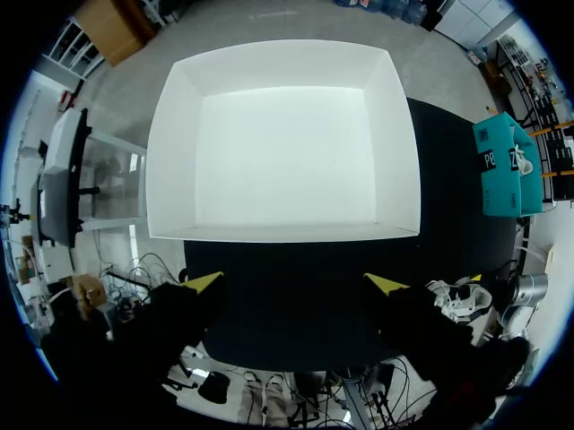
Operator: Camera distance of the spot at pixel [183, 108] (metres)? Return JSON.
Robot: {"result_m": 0.283}
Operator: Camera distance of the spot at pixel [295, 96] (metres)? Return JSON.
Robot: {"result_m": 0.341}
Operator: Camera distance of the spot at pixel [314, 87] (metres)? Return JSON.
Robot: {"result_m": 0.340}
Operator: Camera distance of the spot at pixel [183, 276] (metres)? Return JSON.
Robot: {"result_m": 1.151}
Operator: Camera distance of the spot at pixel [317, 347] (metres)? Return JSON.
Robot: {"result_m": 0.358}
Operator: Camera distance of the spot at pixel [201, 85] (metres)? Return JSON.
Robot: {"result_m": 0.309}
